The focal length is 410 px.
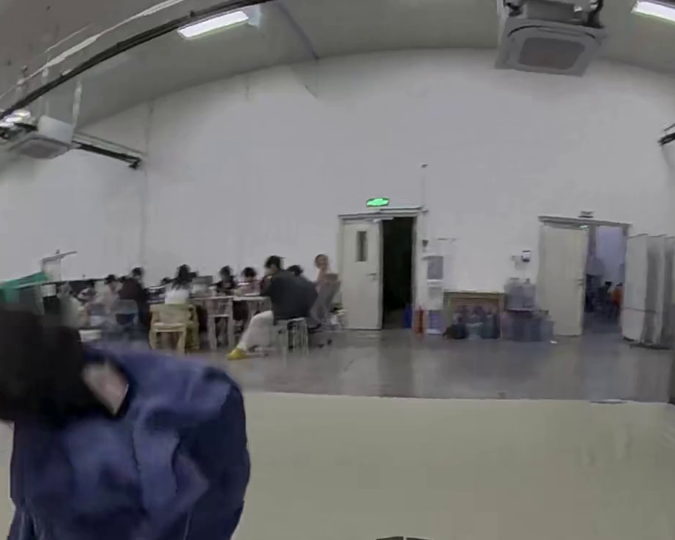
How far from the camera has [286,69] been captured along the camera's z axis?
26.006 ft

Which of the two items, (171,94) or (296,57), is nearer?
(296,57)

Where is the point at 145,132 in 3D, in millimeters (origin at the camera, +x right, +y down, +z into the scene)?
(-4333, -3259, 8689)

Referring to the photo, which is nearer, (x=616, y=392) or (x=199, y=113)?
(x=616, y=392)

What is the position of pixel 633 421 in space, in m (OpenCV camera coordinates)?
(0.809, 0.380, 0.877)

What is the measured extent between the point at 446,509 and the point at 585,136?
7862 millimetres

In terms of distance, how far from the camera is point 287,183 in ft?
25.66

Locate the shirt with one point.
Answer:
(137, 473)

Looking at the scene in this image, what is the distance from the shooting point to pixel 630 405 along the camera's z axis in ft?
3.32

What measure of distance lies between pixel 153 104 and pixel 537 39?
8.12 metres

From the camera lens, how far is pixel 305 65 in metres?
7.22

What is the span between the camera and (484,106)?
6986mm

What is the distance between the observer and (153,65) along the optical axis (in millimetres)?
7295

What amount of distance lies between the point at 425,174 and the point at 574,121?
296.8 cm

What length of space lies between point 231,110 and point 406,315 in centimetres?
546.4

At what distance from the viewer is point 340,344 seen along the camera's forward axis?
5.87 metres

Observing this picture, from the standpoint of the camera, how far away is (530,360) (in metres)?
4.50
